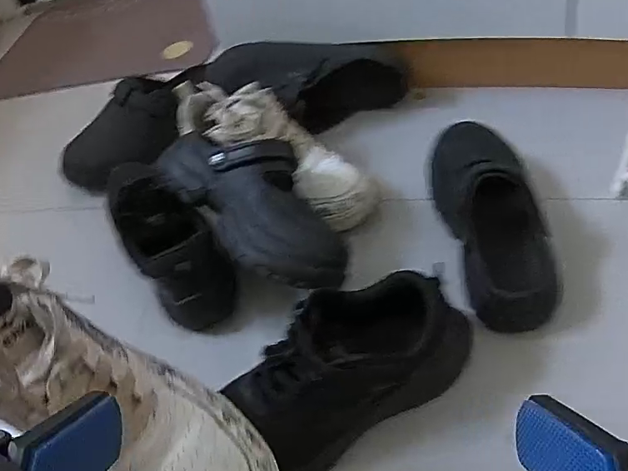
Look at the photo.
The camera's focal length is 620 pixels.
To line the lone black clog at <499, 223> up horizontally with the lone black sneaker at <357, 364> in the image, which way should it not slide, right or left?
A) right B) left
=> A) right
If the lone black clog at <499, 223> and the lone black sneaker at <357, 364> traded places, would the lone black sneaker at <357, 364> end up to the left or right of the lone black clog at <499, 223>?
A) right B) left
=> A) right
